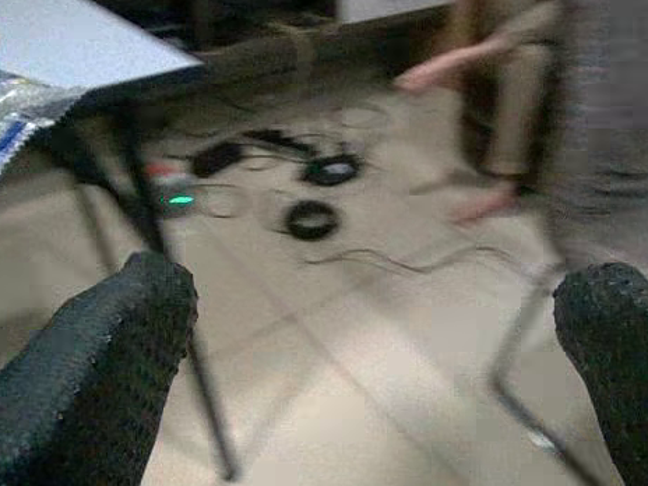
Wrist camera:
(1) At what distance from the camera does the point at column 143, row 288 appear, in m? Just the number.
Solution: 0.083
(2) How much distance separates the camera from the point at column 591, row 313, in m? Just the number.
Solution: 0.089
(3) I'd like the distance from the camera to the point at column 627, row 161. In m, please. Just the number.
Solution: 0.791
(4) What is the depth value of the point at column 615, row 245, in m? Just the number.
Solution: 0.744
